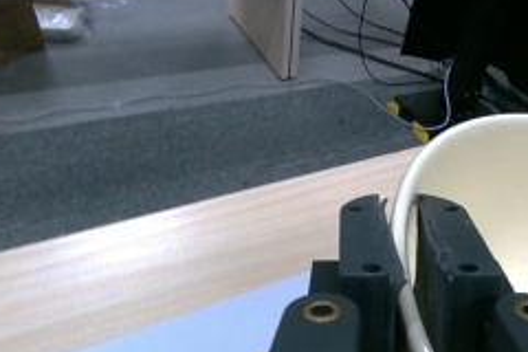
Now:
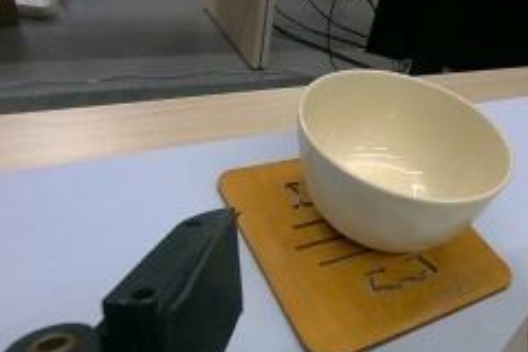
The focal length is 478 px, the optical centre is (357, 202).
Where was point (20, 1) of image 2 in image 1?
[46, 24]
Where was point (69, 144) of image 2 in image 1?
[1, 317]
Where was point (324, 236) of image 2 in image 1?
out of view
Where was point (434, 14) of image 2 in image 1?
[476, 10]
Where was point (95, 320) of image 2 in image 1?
out of view
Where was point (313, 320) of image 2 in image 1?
out of view
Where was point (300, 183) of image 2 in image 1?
out of view
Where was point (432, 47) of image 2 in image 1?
[475, 46]
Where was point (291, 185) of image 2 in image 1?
out of view
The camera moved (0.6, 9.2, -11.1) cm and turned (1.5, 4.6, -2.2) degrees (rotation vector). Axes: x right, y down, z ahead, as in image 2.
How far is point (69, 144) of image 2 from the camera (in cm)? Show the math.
In image 1: (1, 317)
Lens distortion: small
Corrected for the turn = (1, 317) rotated by (-1.5, -4.6, 2.2) degrees = (-70, 323)
Parallax in y = 323 - 144 = 179 px
Pixels from centre = 323 - 202 = 121 px
Depth = (focal length × move down - pixels from centre × move ahead) / parallax = (478 × 9.2 - 121 × (-11.1)) / 179 = (4397.6 - (-1343.1)) / 179 = 5740.7 / 179 = 32.1 cm
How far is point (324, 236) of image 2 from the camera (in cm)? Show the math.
In image 1: out of view, so can't triangulate
Depth ≈ 27.5 cm
